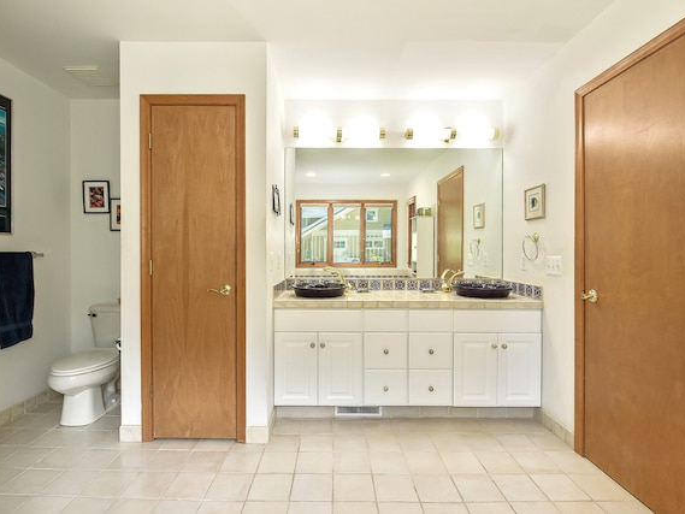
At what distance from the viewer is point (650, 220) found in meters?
1.57

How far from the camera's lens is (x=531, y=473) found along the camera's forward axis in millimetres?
1857

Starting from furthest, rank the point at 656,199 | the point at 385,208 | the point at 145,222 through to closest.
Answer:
the point at 385,208
the point at 145,222
the point at 656,199

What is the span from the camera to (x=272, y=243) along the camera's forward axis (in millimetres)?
2386

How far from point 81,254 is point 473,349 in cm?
309

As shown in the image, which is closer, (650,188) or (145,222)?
(650,188)

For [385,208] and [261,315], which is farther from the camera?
[385,208]

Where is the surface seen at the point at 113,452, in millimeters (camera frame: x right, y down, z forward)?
(-1304, 1111, 2045)

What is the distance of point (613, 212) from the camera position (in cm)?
177

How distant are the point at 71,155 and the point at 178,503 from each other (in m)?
2.70

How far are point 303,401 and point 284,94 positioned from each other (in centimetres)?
228

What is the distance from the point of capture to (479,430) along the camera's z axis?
234 cm

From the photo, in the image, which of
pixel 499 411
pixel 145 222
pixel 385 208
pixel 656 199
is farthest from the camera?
pixel 385 208

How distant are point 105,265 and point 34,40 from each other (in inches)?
61.2

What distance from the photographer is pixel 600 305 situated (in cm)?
187

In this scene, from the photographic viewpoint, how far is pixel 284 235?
2.81 meters

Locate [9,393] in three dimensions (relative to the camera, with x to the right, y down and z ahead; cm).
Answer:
(-222, 90, 239)

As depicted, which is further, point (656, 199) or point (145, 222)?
point (145, 222)

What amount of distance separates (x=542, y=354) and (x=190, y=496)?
2.20 m

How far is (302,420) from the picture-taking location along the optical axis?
8.07 ft

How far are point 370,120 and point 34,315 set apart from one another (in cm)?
289

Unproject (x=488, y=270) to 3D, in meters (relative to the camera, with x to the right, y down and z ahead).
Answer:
(1.17, 0.11, 2.89)

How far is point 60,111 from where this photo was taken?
2.78 meters
